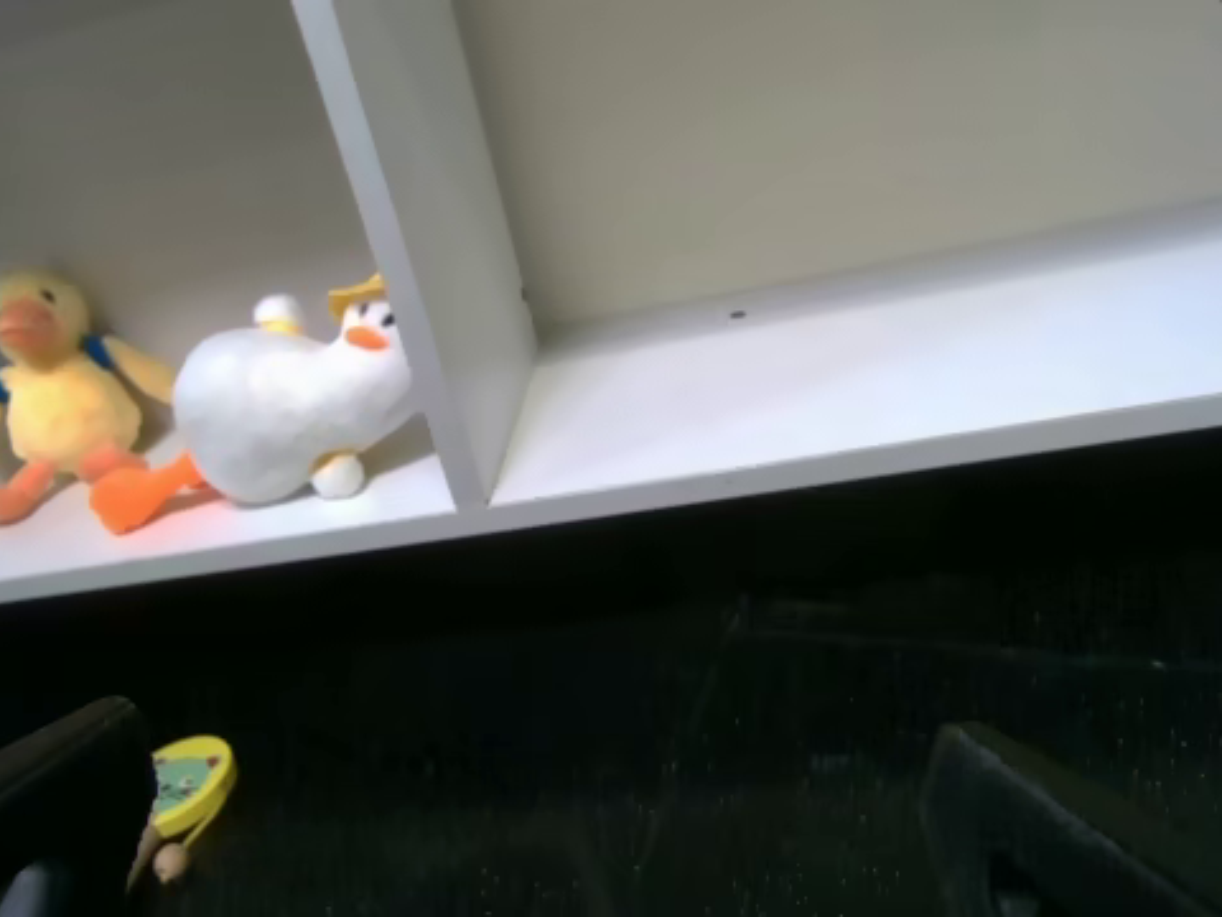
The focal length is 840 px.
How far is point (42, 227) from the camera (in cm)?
44.8
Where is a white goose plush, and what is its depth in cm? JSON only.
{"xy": [288, 403], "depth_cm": 34.1}
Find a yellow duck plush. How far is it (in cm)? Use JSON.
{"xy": [57, 390], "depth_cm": 43.8}
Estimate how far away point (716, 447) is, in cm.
32.2
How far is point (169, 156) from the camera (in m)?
0.427
